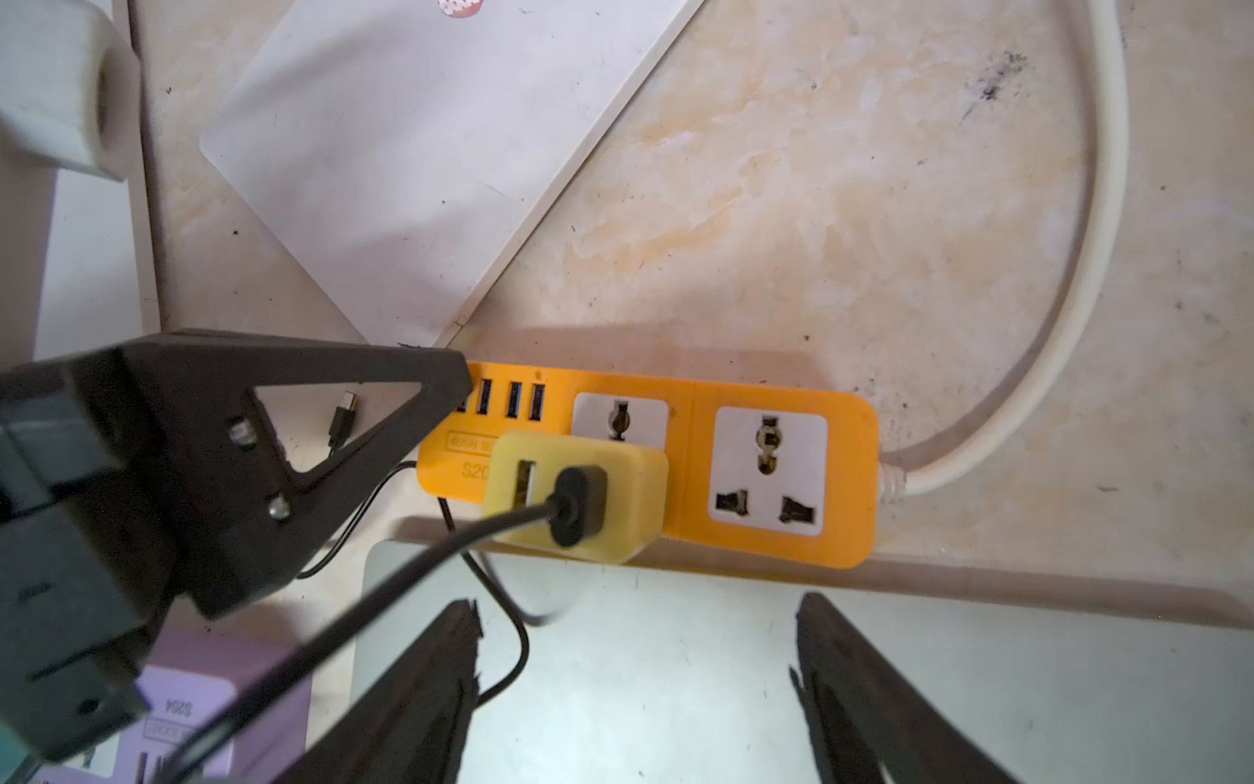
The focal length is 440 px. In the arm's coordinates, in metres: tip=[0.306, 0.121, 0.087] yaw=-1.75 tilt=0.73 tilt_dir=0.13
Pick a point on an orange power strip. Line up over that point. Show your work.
Orange power strip: at (684, 468)
Where the gripper would land: (680, 582)
Offset right in the picture ≈ 0.005 m
Offset up in the picture ≈ 0.036 m
Picture right, in the arm's axes = (cos(yaw), sin(yaw)) = (cos(-1.75), sin(-1.75)) = (-0.178, -0.984)
Picture up, in the arm's axes = (-sin(yaw), cos(yaw)) = (0.984, -0.178)
Move = offset right × picture right + offset up × picture up = 0.005 × (-0.178, -0.984) + 0.036 × (0.984, -0.178) = (0.035, -0.011) m
Target = tip + move = (0.306, 0.121) + (0.035, -0.011) = (0.341, 0.110) m
Distance to move = √(0.035² + (-0.011)²) = 0.037 m
Lined up before the move (within 0.02 m)? 0.037 ≥ 0.02, so no
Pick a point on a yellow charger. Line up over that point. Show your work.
Yellow charger: at (635, 498)
Where the gripper would land: (680, 582)
Offset right in the picture ≈ 0.000 m
Offset up in the picture ≈ 0.027 m
Picture right, in the arm's axes = (cos(yaw), sin(yaw)) = (cos(-1.75), sin(-1.75)) = (-0.178, -0.984)
Picture up, in the arm's axes = (-sin(yaw), cos(yaw)) = (0.984, -0.178)
Move = offset right × picture right + offset up × picture up = 0.000 × (-0.178, -0.984) + 0.027 × (0.984, -0.178) = (0.027, -0.005) m
Target = tip + move = (0.306, 0.121) + (0.027, -0.005) = (0.333, 0.116) m
Distance to move = √(0.027² + (-0.005)²) = 0.027 m
Lined up before the move (within 0.02 m)? 0.027 ≥ 0.02, so no
